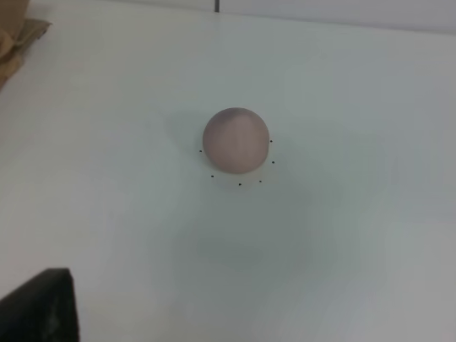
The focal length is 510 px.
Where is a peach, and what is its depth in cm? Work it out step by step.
Location: (236, 141)
Edge pixels: (203, 140), (269, 140)
Apparent size = 269 - 203 = 66 px
Actual size ≈ 6.5 cm
Distance = focal length * actual size / apparent size = 510 * 6.5 / 66 = 50.2 cm
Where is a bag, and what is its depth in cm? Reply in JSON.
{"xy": [3, 27], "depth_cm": 61.6}
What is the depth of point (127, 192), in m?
0.49
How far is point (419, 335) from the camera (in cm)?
41.2
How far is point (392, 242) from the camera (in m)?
0.47
